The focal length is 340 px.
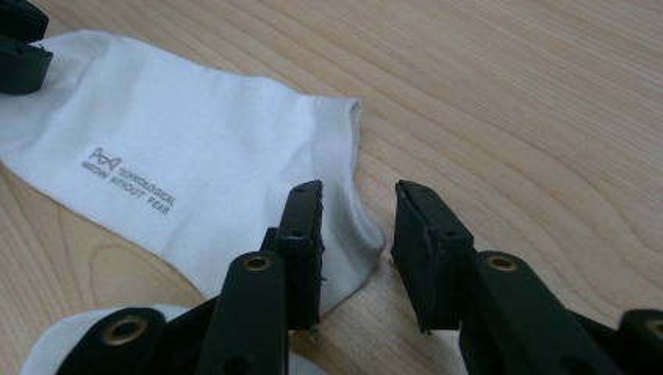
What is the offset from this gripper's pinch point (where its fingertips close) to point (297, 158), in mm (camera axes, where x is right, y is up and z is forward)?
(-20, 16, 3)

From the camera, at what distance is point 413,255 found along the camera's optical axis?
3.16 inches

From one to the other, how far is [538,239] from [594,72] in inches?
3.24

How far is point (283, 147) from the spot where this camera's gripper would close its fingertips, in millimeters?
33

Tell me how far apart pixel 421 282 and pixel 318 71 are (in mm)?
109

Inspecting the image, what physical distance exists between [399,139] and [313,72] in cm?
5.1

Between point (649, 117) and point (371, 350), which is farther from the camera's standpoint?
point (649, 117)

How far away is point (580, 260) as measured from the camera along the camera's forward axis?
0.108 m

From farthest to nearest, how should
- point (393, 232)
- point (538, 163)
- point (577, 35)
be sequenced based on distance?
point (577, 35), point (538, 163), point (393, 232)

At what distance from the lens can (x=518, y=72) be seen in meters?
0.144

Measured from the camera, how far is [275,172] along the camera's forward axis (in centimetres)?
11.4

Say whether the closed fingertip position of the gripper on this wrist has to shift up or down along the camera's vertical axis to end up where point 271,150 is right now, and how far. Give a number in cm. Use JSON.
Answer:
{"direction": "up", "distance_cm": 1.9}

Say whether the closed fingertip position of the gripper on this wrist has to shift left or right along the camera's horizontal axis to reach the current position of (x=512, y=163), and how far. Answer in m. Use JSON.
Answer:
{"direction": "right", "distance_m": 0.058}

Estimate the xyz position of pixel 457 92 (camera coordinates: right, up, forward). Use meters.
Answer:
(0.053, 0.039, 0.141)

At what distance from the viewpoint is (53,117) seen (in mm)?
139

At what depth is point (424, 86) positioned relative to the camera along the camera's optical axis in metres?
0.144

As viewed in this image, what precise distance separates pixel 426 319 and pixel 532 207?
0.225 feet

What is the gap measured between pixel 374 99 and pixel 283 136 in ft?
0.148

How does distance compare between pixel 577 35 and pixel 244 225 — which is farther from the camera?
pixel 577 35

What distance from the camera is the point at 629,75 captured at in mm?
139

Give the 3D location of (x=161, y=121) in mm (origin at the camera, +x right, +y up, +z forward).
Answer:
(-68, 26, 135)

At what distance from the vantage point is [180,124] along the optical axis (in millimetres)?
134

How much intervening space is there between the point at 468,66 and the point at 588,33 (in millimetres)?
57

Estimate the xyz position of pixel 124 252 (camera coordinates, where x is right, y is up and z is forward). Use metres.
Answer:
(-0.074, -0.023, 0.121)

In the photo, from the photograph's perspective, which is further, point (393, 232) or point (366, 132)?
point (366, 132)

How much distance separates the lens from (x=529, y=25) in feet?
0.508

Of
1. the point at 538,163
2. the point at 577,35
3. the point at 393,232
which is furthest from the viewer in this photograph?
the point at 577,35
